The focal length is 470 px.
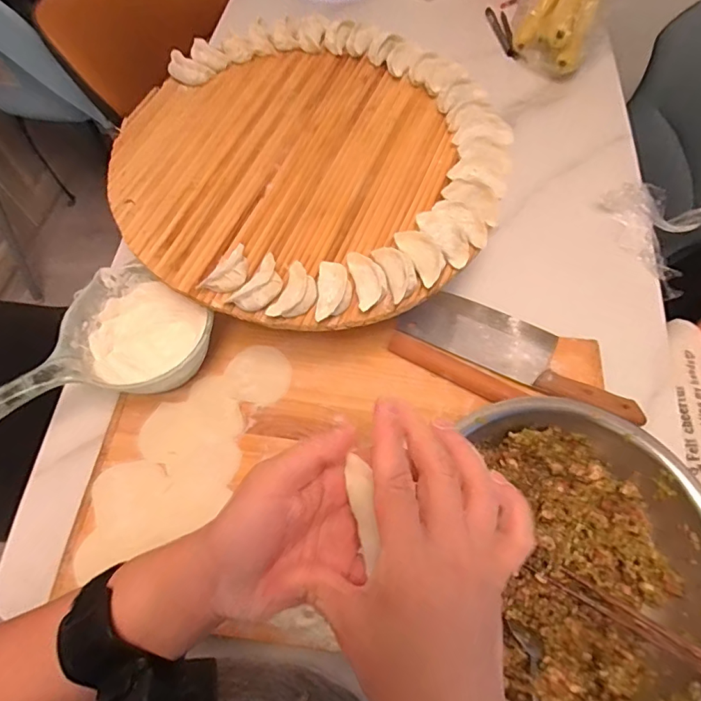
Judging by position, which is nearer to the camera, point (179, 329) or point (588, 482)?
point (588, 482)

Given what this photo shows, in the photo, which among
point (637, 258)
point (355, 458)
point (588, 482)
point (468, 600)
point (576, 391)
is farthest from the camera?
point (637, 258)

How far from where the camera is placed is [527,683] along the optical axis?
1.363 ft

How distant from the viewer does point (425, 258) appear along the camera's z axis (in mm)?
486

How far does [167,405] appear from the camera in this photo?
21.94 inches

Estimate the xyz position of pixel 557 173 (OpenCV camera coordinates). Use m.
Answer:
(0.328, -0.282, 0.748)

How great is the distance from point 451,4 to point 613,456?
0.963 metres

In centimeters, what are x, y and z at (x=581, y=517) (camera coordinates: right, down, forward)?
(22.6, 16.4, 46.1)

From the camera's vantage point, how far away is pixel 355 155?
0.569 metres

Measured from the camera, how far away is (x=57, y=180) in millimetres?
1405

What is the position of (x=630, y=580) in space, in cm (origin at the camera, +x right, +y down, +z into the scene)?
(27.2, 22.3, 45.6)

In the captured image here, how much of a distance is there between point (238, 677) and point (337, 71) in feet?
2.249

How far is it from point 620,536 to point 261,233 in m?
0.482

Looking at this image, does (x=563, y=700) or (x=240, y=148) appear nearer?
(x=563, y=700)

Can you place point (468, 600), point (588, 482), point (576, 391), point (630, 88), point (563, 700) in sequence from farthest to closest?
point (630, 88) → point (576, 391) → point (588, 482) → point (563, 700) → point (468, 600)

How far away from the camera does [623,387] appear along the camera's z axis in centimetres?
59.0

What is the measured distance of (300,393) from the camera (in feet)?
1.889

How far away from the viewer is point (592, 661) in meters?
0.436

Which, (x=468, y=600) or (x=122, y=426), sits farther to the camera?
(x=122, y=426)

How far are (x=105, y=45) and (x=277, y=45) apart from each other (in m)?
0.388

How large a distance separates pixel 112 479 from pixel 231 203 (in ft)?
1.097

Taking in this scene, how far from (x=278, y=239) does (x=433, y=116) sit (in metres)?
0.266

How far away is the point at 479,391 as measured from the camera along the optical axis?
1.821 feet
